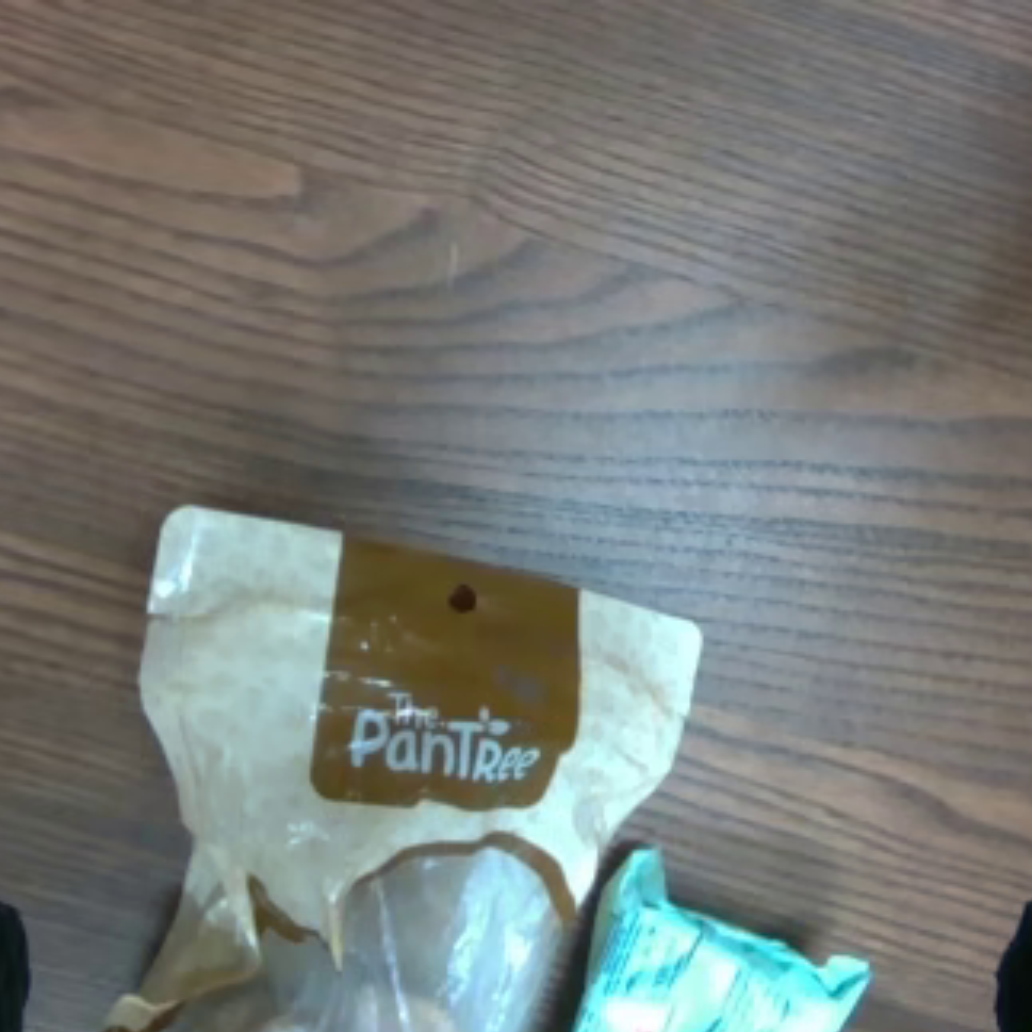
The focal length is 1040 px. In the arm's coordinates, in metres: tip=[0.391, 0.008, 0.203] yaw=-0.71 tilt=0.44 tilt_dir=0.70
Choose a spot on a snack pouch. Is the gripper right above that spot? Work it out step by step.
Snack pouch: pixel (416, 707)
Going straight down, the gripper lands at: (449, 704)
Offset right in the image ≈ -0.008 m
Offset up in the image ≈ 0.000 m
Image right, in the arm's axes = (cos(yaw), sin(yaw)) = (cos(-0.71), sin(-0.71)) = (0.758, -0.652)
Image up, in the arm's axes = (-sin(yaw), cos(yaw)) = (0.652, 0.758)
Move = offset right × image right + offset up × image up = -0.008 × (0.758, -0.652) + 0.000 × (0.652, 0.758) = (-0.006, 0.005) m
Target = tip + move = (0.391, 0.008) + (-0.006, 0.005) = (0.385, 0.013) m
Length of the move = √((-0.006)² + 0.005²) = 0.008 m
Lined up (within 0.02 m)? 0.008 < 0.02, so yes
